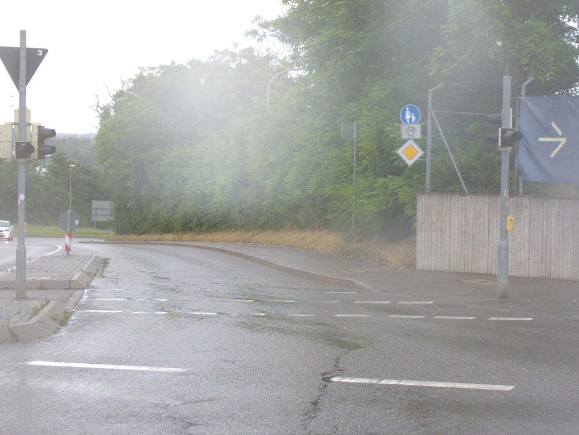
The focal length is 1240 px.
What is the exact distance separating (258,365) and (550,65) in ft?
48.3

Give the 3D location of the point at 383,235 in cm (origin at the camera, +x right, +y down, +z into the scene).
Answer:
(250, 46, 3312)

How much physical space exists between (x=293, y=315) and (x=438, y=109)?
1294 cm

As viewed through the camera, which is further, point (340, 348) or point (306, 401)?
point (340, 348)

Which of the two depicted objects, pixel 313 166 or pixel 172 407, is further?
pixel 313 166

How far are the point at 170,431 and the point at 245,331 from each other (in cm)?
623

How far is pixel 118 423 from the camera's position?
337 inches

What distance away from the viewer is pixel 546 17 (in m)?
26.1

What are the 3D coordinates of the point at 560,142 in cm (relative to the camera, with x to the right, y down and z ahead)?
(472, -130, 2157)

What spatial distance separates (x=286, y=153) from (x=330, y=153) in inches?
288

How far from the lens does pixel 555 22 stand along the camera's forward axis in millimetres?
26217

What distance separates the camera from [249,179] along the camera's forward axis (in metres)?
58.3

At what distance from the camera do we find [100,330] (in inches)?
575

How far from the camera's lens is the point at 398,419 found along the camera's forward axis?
28.4ft

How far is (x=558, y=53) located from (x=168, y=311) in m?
11.0

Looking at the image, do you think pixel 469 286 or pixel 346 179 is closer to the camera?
pixel 469 286

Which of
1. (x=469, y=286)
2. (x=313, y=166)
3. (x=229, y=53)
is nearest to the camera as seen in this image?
(x=469, y=286)

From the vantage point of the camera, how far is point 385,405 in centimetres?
933

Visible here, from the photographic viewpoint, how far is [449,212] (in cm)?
2373

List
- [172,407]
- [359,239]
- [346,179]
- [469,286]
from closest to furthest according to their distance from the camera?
[172,407]
[469,286]
[359,239]
[346,179]

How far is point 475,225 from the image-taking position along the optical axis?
23.1 meters

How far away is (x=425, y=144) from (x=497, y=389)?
14908mm

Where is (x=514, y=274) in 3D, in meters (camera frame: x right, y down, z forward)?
(3.33, 0.84, 18.30)
